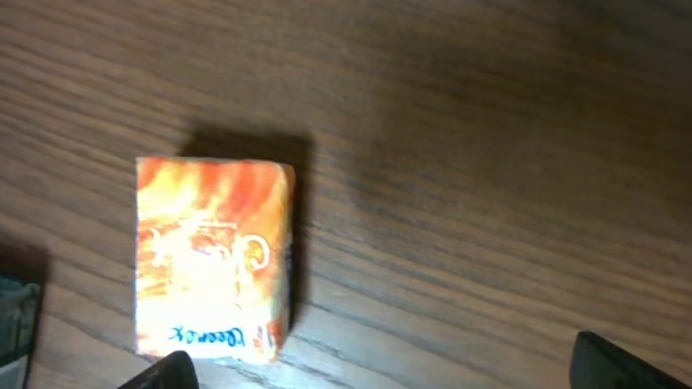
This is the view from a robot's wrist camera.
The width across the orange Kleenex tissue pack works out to 5.3 cm.
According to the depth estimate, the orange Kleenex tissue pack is 14.7 cm from the camera.
